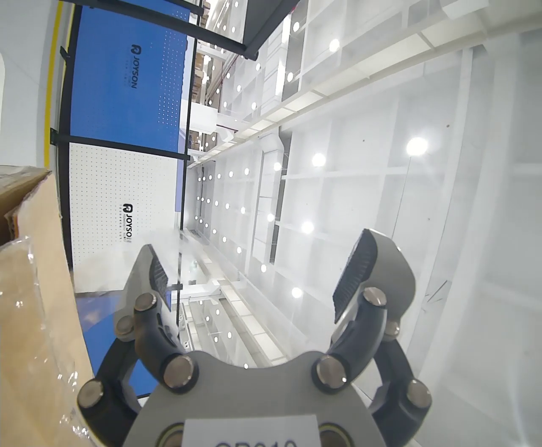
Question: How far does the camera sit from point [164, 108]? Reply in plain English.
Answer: The camera sees point [164, 108] at a depth of 1.983 m.

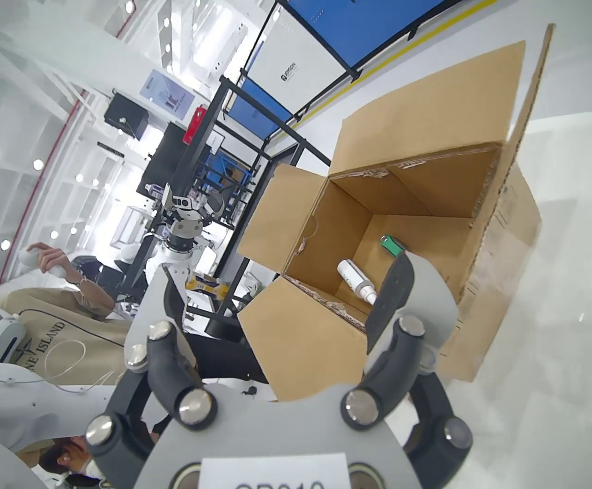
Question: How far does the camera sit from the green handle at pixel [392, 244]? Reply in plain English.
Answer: The camera sees the green handle at pixel [392, 244] at a depth of 0.422 m.

